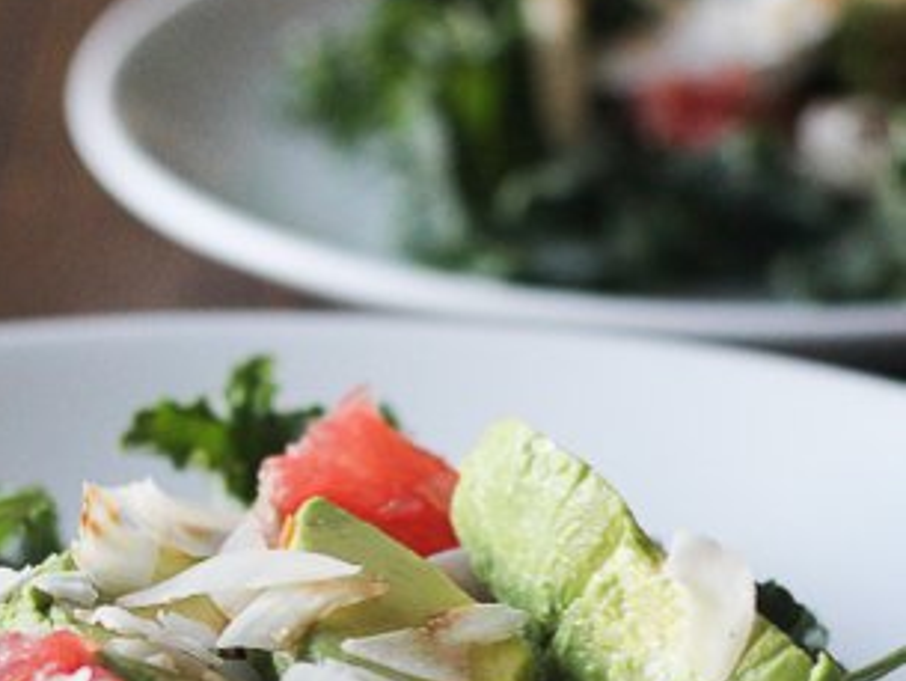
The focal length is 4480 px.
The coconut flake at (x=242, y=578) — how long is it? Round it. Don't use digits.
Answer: Three centimetres.
